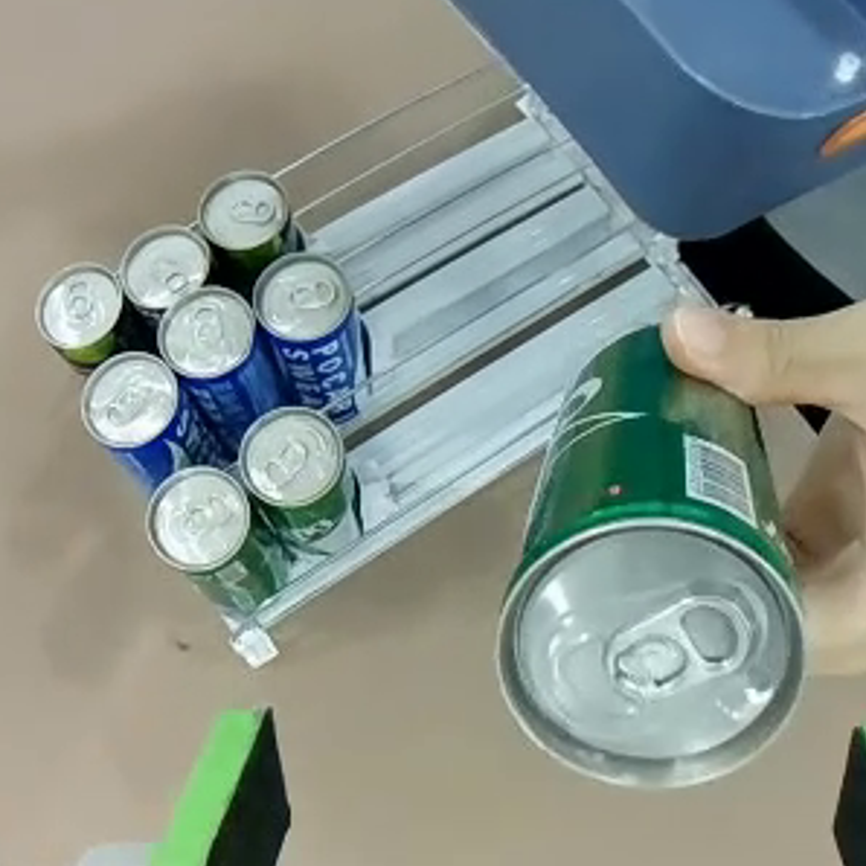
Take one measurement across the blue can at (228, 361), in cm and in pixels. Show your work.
Actual size ≈ 4.4 cm
Endpoints: (187, 390), (257, 343)
Apparent size = √((257 - 187)² + (390 - 343)²) = 84 px
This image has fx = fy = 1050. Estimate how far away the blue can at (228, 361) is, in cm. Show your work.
Depth = focal length · actual size / apparent size = 1050 · 4.4 / 84 = 55.0 cm
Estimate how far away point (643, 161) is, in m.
0.41
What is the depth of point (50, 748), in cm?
57.6
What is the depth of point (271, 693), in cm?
59.9
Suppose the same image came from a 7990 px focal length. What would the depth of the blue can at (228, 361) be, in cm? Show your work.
Depth = focal length · actual size / apparent size = 7990 · 4.4 / 84 = 418.5 cm
